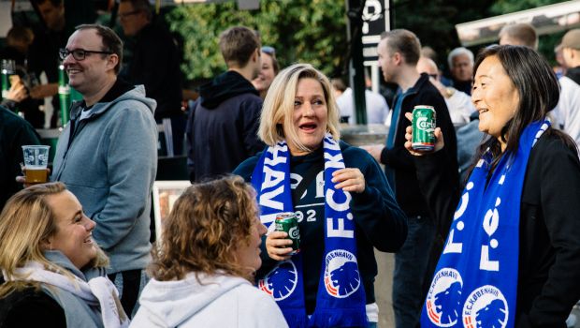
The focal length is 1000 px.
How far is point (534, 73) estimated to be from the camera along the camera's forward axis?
12.9 ft

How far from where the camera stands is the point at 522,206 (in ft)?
12.6

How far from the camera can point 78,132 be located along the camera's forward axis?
219 inches

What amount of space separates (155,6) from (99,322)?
7317 mm

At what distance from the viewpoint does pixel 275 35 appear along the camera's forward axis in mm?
32250

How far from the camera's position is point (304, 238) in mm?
4449

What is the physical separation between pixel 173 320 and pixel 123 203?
216cm

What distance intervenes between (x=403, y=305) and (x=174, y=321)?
4217mm

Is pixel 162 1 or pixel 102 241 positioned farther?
pixel 162 1

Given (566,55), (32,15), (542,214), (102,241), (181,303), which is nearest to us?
(181,303)

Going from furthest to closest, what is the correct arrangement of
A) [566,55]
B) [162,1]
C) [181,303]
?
[162,1] > [566,55] > [181,303]

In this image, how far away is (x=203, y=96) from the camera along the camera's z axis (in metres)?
7.14

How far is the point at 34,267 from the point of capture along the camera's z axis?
154 inches

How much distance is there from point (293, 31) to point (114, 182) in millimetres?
27619

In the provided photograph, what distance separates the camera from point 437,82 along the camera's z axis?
33.6 feet

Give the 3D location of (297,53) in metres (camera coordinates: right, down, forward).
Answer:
(0.25, -3.51, 32.03)

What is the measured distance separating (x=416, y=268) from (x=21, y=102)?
16.4 feet

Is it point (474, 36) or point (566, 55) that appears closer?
point (566, 55)

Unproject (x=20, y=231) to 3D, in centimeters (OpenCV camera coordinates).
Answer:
(-107, 27, 399)

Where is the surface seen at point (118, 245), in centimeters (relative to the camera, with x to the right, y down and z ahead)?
(-93, 44, 543)

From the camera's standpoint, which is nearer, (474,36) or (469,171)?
(469,171)

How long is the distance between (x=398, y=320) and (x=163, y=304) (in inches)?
169

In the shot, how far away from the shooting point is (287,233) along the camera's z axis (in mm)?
4062
